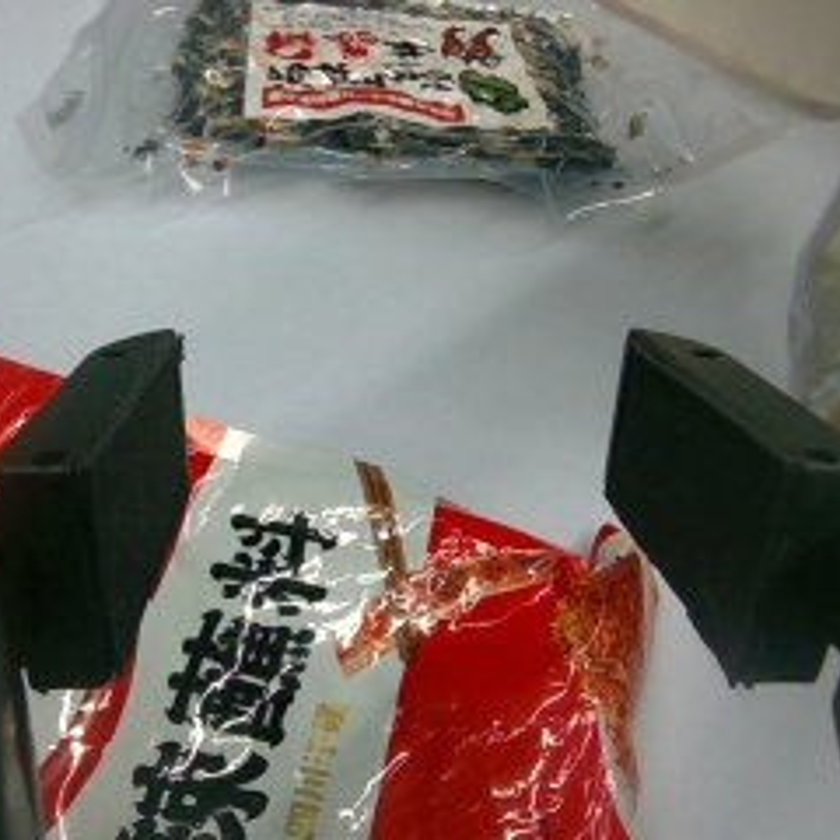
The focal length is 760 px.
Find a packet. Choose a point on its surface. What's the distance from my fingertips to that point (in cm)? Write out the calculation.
Where the fingertips would meet: at (386, 387), depth ≈ 10.8 cm
Packet: at (509, 96), depth ≈ 30.5 cm
Ahead = object depth − fingertip depth = 30.5 − 10.8 = 19.7 cm
Right of the fingertips ≈ 5.8 cm
Down from the fingertips ≈ -12.6 cm
Total distance = √(ahead² + right² + down²) = √(19.7² + 5.8² + (-12.6)²) = 24.1 cm
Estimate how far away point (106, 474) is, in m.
0.078
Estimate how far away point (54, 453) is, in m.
0.076
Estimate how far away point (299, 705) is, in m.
0.153
